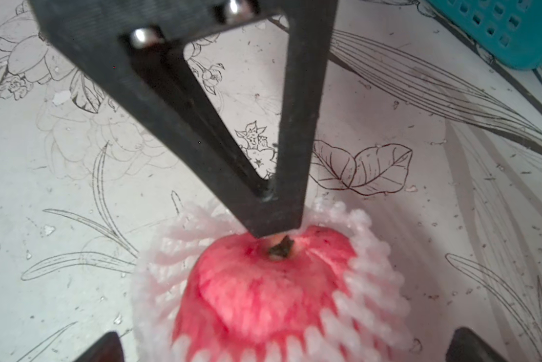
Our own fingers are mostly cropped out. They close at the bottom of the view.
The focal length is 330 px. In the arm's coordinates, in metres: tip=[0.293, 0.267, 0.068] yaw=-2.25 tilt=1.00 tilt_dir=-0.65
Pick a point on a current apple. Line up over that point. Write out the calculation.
Current apple: pixel (269, 287)
Spot straight below the gripper: (286, 351)
Error right in the image ≈ -0.005 m
Error up in the image ≈ 0.015 m
Image right, in the arm's axes = (cos(yaw), sin(yaw)) = (cos(-2.25), sin(-2.25)) = (-0.628, -0.778)
Image up, in the arm's axes = (-sin(yaw), cos(yaw)) = (0.778, -0.628)
Move = error right × image right + error up × image up = -0.005 × (-0.628, -0.778) + 0.015 × (0.778, -0.628) = (0.015, -0.006) m
Goal = tip + move = (0.293, 0.267) + (0.015, -0.006) = (0.308, 0.261) m
Distance to move = √(0.015² + (-0.006)²) = 0.016 m
Lined up before moving (within 0.02 m)? 0.016 < 0.02, so yes
